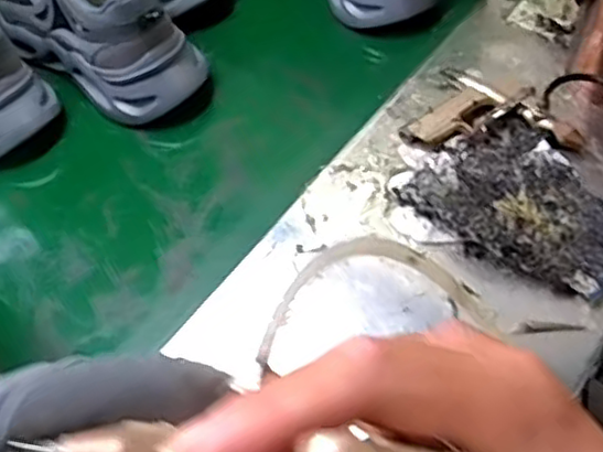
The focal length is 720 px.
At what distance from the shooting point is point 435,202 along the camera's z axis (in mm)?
551

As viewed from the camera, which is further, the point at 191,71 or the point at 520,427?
the point at 191,71

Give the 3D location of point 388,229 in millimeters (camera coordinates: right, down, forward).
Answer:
(65, 2, 561)

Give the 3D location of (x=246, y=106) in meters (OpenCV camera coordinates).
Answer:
(-0.053, -0.114, 0.682)

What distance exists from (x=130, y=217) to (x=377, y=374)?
48.6 centimetres

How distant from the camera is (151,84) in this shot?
647 mm

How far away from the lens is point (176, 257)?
58.0 cm

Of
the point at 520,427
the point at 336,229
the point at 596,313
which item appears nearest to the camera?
the point at 520,427

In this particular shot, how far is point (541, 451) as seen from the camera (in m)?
0.168

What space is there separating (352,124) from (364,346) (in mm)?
501

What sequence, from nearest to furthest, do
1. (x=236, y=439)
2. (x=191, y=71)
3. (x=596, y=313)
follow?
(x=236, y=439)
(x=596, y=313)
(x=191, y=71)

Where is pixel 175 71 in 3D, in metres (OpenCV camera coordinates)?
(-0.117, -0.143, 0.653)

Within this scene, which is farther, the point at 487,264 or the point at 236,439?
the point at 487,264

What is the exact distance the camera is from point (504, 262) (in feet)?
1.750

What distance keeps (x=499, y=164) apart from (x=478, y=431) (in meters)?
0.437

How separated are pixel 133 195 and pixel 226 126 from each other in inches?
4.30

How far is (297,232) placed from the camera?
1.854ft

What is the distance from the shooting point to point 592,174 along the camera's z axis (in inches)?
23.21

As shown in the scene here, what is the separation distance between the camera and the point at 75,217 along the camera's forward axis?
622mm

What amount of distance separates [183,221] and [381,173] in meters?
0.169

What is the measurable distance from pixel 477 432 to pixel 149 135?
560 mm

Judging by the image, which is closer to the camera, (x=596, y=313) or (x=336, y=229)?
(x=596, y=313)

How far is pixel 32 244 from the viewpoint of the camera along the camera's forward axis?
0.604 m
